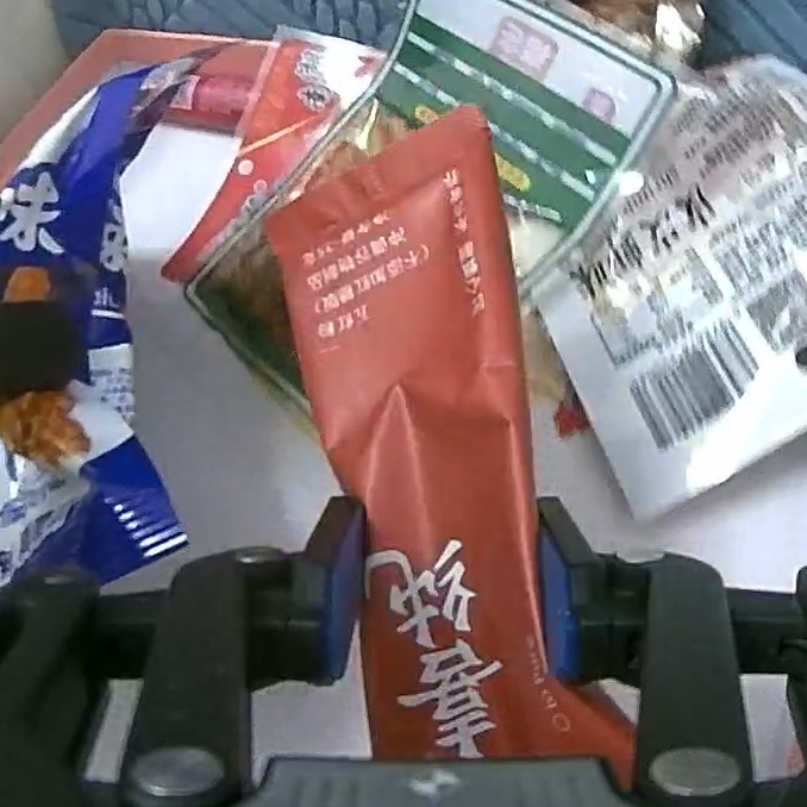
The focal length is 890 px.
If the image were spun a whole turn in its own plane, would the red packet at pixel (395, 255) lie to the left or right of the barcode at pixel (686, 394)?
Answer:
left
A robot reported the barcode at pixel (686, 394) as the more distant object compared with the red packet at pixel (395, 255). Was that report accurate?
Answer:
yes
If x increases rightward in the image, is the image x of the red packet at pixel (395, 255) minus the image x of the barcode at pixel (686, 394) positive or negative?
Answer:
negative
